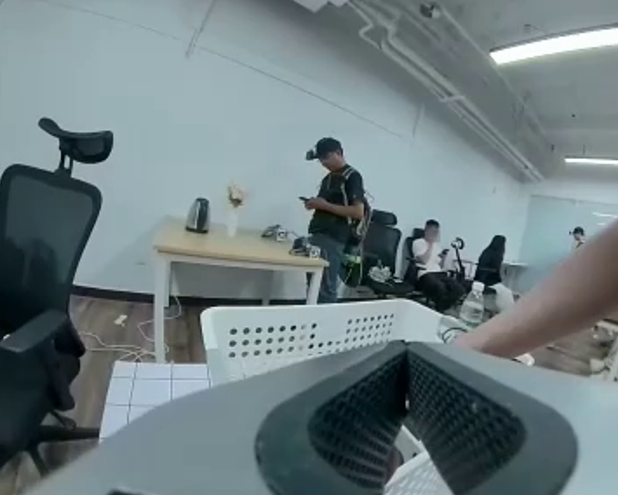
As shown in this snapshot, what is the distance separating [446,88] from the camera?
2348 mm

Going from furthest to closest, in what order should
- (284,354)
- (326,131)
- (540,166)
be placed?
1. (540,166)
2. (326,131)
3. (284,354)

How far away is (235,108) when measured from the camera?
86.41 inches

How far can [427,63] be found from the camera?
6.843 ft

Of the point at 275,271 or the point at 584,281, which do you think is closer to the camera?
the point at 584,281

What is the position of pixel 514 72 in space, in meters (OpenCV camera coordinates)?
(2.699, -2.454, 2.357)

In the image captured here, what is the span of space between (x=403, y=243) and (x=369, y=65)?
227.3 centimetres

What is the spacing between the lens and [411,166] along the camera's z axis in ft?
10.150

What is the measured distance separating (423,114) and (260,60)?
2.181 metres

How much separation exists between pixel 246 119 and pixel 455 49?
2587 millimetres

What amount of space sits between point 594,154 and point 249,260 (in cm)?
621.0

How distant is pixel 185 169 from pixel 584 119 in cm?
568.6

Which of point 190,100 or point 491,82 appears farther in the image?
point 491,82

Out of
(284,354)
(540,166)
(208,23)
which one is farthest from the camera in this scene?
(540,166)

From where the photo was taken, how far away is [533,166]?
11.604 ft

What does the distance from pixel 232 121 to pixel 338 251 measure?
144.9 centimetres

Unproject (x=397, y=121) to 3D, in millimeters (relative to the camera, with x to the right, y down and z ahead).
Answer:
(1020, -1560, 2858)

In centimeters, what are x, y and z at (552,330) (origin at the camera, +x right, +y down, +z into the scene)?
(24.9, 10.4, 20.0)

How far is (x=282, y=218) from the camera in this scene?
8.588ft

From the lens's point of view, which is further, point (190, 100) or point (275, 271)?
point (275, 271)

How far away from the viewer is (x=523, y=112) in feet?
9.912

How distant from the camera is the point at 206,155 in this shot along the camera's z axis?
7.271 feet

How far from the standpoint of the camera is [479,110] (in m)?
2.560
